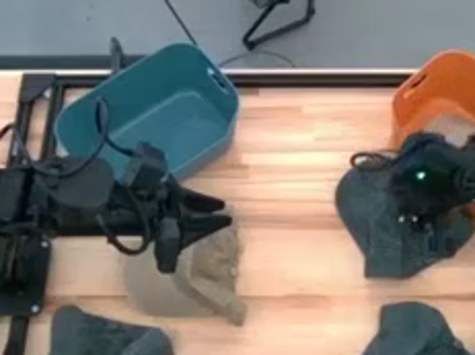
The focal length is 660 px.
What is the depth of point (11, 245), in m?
0.93
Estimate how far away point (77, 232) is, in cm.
74.5
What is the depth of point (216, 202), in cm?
82.9
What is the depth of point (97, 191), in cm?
67.2
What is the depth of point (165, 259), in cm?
71.4
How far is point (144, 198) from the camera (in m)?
0.74
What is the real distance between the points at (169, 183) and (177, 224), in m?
0.12
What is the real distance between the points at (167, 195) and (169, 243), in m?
0.12
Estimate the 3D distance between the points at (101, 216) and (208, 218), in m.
0.12
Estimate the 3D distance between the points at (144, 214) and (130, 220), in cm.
1.8
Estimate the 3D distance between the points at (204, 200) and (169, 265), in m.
0.13
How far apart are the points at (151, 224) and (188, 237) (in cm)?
4.6
